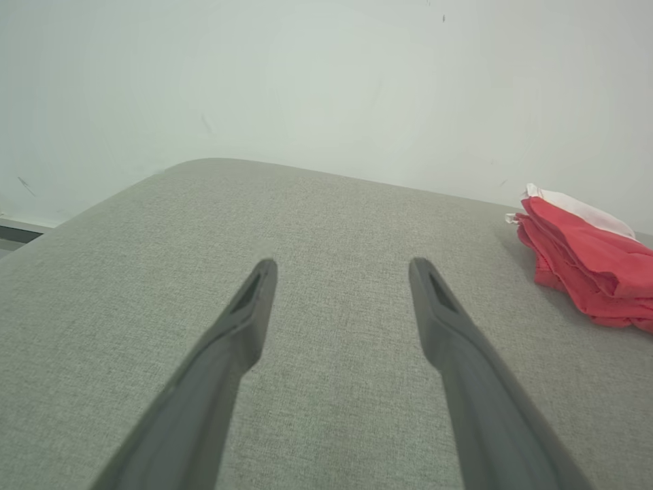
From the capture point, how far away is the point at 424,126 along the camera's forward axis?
60.0 cm

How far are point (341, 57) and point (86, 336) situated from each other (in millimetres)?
549

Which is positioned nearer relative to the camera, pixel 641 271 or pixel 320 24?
pixel 641 271

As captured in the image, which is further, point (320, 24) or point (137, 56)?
point (137, 56)

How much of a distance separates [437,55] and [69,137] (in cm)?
75.7

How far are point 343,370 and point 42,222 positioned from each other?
0.958 metres

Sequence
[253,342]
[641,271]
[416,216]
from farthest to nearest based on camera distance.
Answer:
[416,216] > [641,271] > [253,342]

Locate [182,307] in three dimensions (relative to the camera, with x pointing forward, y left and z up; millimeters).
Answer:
(256, 111, -48)

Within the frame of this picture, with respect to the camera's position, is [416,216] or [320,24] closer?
[416,216]

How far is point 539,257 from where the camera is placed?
0.299 m

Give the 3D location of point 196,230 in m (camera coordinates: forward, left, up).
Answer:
(0.341, 0.133, 0.015)

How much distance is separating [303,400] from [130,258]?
205 mm

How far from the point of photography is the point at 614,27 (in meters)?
0.485

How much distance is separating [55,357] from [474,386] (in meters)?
0.265

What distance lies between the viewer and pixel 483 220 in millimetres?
417

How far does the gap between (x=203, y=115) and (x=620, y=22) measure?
0.721m

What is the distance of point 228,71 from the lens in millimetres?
606

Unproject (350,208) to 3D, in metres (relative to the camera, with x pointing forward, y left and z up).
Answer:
(0.405, -0.030, 0.045)

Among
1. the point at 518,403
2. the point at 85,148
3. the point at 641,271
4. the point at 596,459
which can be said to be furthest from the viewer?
the point at 85,148

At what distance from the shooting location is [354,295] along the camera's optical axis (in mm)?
275

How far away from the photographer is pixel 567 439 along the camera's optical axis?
192 mm

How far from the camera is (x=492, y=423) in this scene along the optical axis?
0.058 meters

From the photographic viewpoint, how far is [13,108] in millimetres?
698
